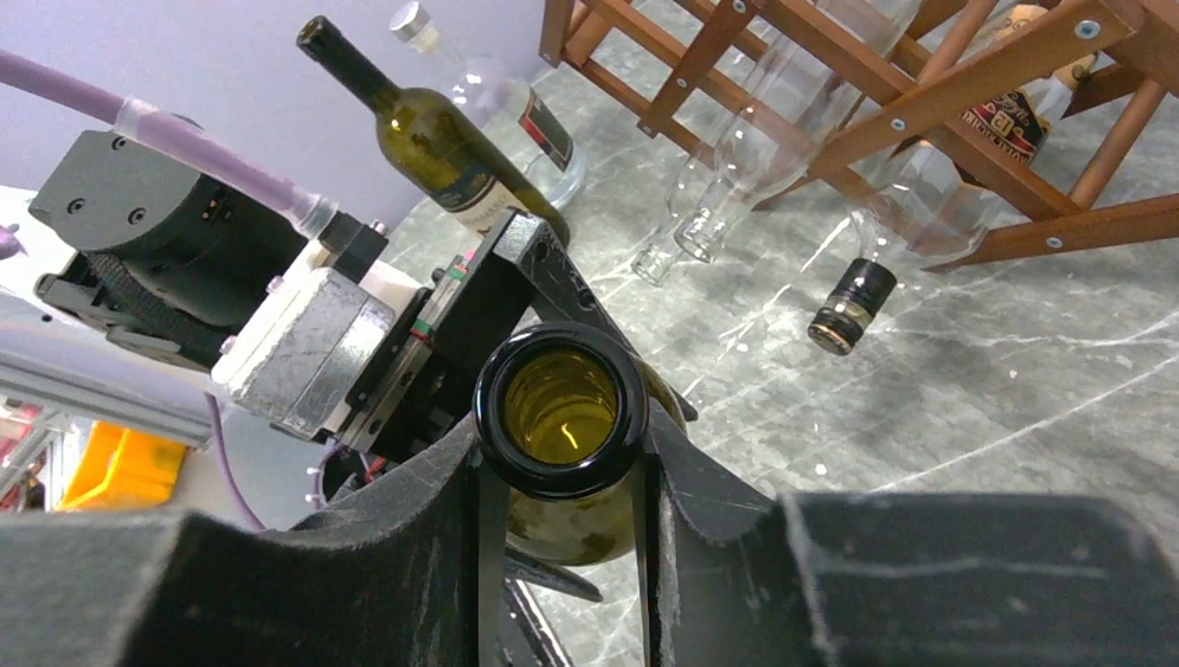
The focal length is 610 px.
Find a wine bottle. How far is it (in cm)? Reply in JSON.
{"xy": [562, 388], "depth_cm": 12.7}
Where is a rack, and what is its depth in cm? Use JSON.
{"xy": [922, 91], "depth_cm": 28.4}
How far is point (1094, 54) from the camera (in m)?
0.36
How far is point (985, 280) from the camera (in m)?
0.41
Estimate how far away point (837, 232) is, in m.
0.48
